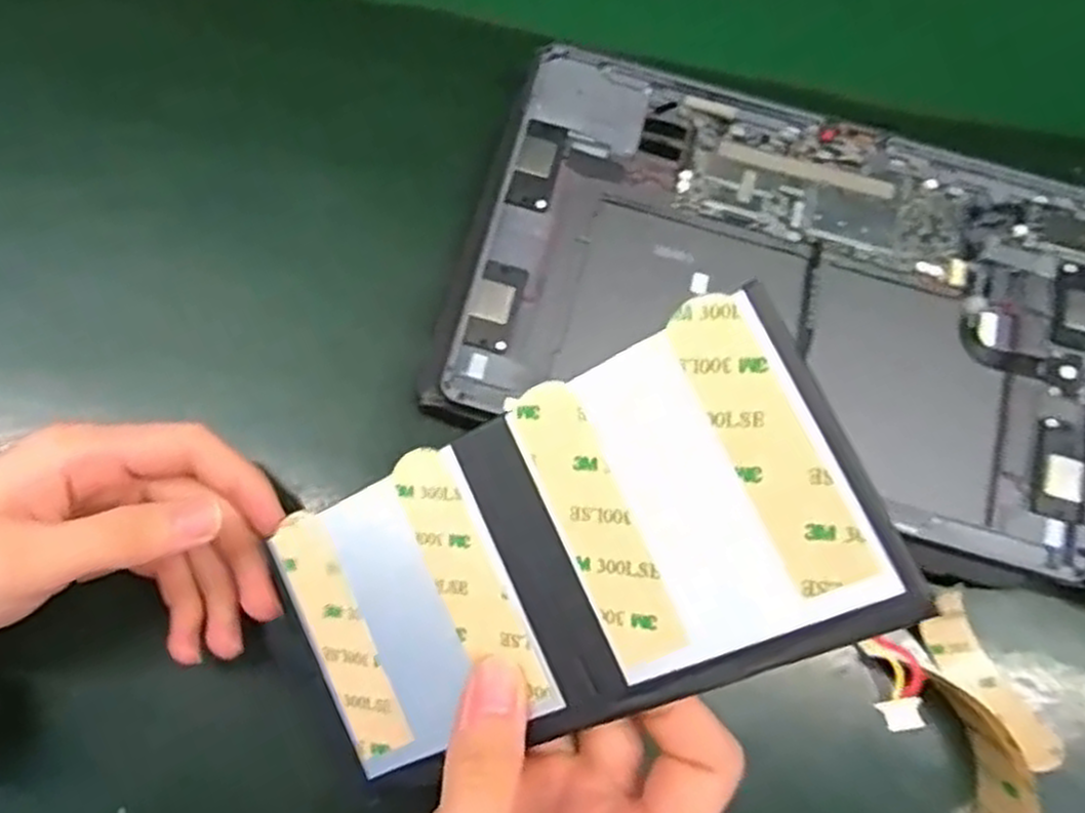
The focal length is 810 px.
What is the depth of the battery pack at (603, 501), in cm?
23.2
